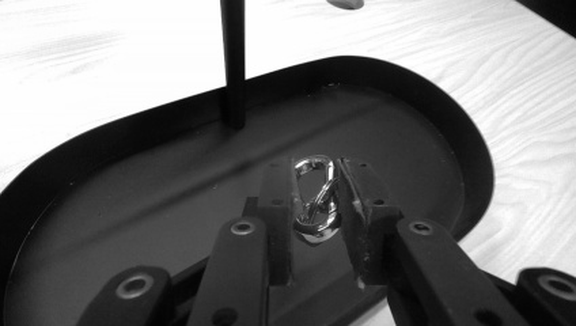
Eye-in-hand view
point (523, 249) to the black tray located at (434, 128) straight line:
4 inches
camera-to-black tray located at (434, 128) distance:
10 inches
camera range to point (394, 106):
10 inches
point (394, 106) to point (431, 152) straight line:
2 inches
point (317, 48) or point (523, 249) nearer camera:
point (523, 249)
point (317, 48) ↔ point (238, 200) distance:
7 inches
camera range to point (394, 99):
10 inches
